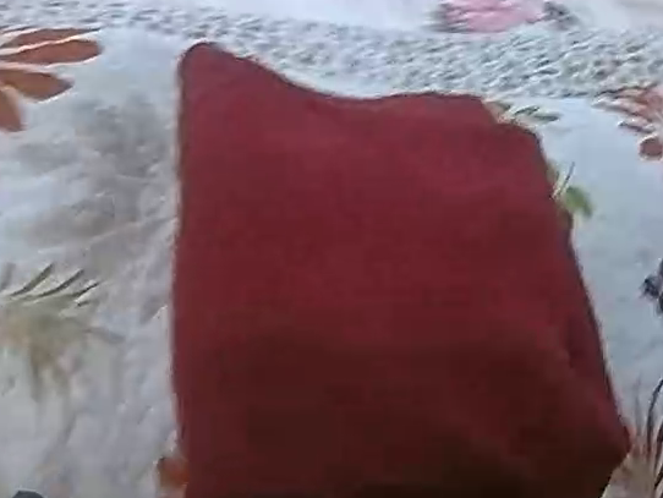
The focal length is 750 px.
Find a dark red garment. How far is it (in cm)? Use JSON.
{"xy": [387, 343], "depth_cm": 38.6}
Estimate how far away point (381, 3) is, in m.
1.004
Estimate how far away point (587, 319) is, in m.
0.422
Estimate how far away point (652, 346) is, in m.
0.502
